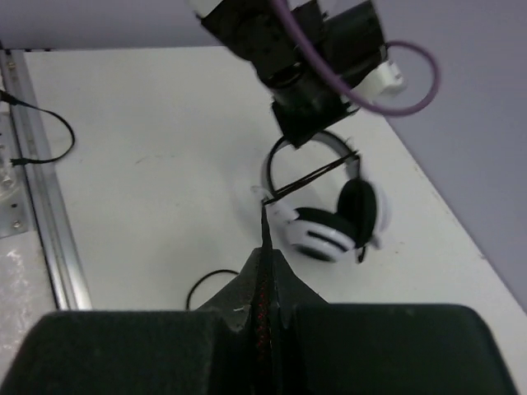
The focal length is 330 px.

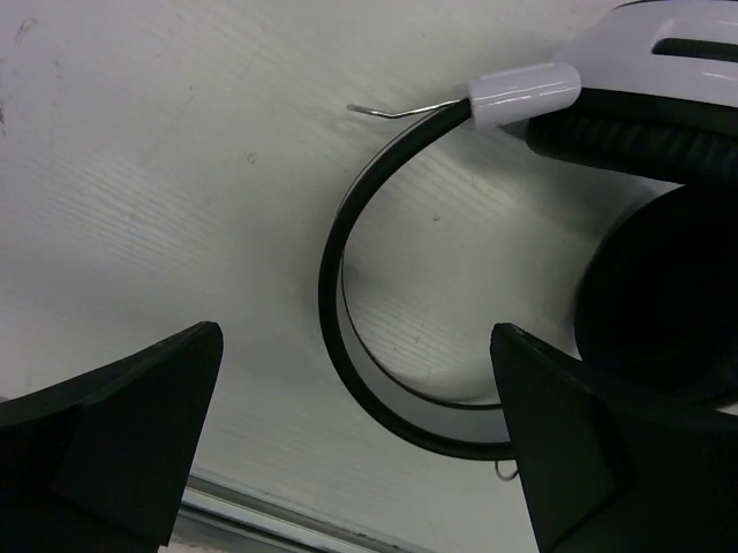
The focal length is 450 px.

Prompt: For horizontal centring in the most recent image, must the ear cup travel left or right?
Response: left

